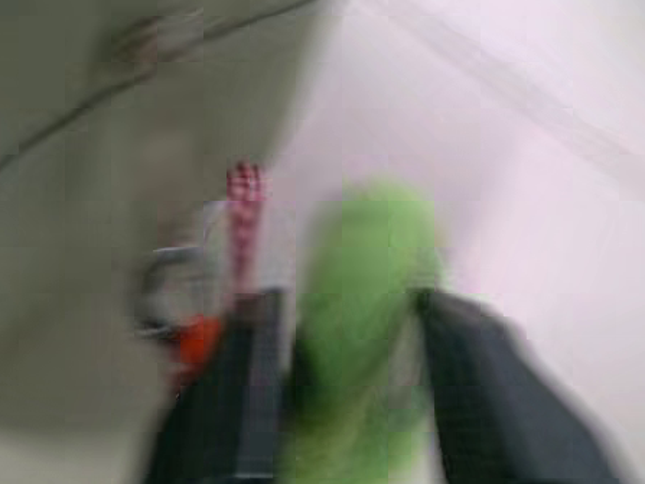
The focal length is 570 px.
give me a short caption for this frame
Blurry green item between gripper jaws
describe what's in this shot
A blurry close-up of a soft-looking green item between two dark gripper jaws, with a red-and-white patterned strip, a metal ring and a small orange piece to its left.
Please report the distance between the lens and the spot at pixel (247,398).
6.6 cm
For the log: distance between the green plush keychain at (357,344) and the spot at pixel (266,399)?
2.2 cm
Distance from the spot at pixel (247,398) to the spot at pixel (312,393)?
2.2 cm
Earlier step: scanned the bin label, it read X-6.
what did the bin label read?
The bin label read X-6.
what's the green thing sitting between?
the two dark gripper jaws
